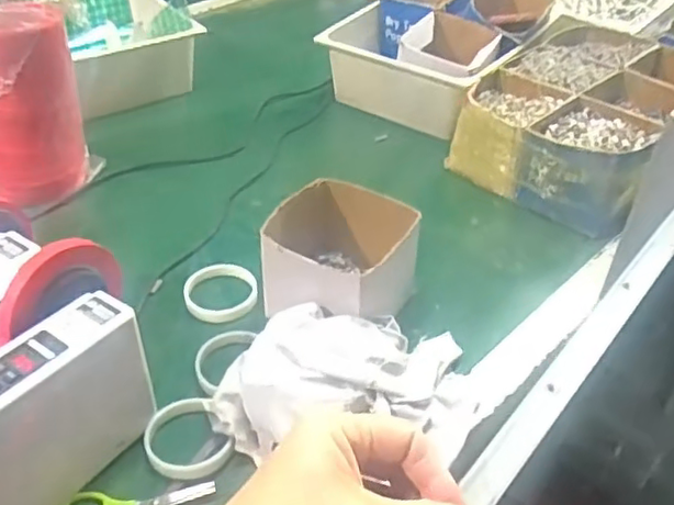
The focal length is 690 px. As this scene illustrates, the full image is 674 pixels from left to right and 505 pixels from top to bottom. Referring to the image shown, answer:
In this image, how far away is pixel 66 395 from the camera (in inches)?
25.29

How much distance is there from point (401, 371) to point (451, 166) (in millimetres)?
436

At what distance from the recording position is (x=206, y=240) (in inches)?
35.62

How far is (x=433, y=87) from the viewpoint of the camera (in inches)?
40.73

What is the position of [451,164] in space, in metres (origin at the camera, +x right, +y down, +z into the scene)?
(0.170, -0.131, 1.023)

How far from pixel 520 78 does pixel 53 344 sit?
754mm

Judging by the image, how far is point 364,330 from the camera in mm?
691

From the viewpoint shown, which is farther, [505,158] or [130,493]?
[505,158]

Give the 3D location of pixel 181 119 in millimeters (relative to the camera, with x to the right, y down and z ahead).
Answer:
(-254, -219, 1134)

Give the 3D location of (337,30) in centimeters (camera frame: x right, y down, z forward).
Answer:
(0.1, -39.0, 121.4)

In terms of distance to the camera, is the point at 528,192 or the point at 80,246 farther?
the point at 528,192

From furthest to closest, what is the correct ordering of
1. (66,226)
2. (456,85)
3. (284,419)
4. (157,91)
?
(157,91)
(456,85)
(66,226)
(284,419)

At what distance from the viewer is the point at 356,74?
1.088m

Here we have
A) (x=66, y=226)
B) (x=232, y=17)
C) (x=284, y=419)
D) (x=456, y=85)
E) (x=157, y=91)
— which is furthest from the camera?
(x=232, y=17)

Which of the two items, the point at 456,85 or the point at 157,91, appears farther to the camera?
the point at 157,91

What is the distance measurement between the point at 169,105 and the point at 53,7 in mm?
320

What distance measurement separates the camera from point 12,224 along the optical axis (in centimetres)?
69.1

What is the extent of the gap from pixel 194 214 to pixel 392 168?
29.7 centimetres

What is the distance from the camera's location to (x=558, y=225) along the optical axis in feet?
3.111

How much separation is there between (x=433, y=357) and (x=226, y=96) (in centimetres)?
68.2

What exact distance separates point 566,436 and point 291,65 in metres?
0.946

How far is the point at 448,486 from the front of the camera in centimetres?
26.7

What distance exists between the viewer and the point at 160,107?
1158 mm
